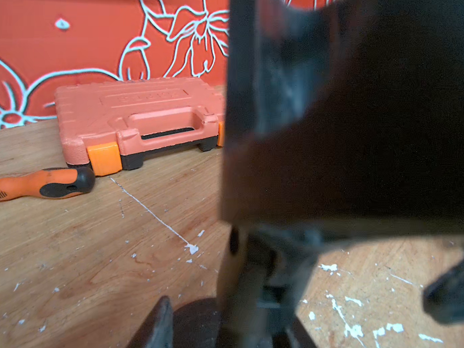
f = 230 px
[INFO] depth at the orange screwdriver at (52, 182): 24.9 centimetres
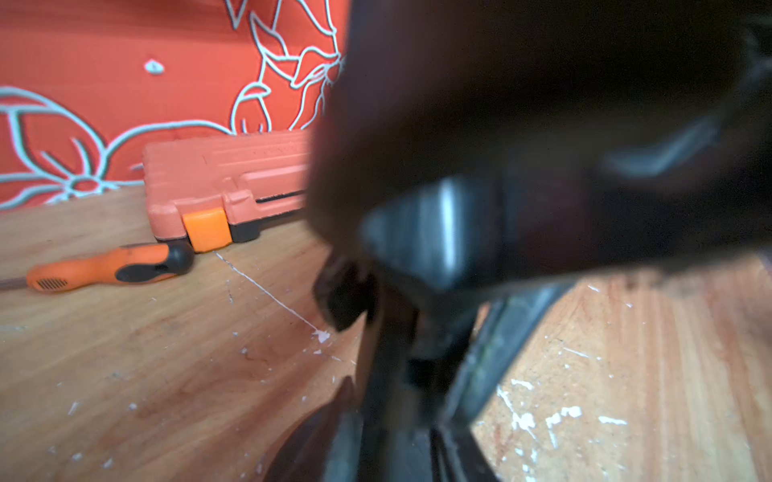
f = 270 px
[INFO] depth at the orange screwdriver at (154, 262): 23.3 centimetres
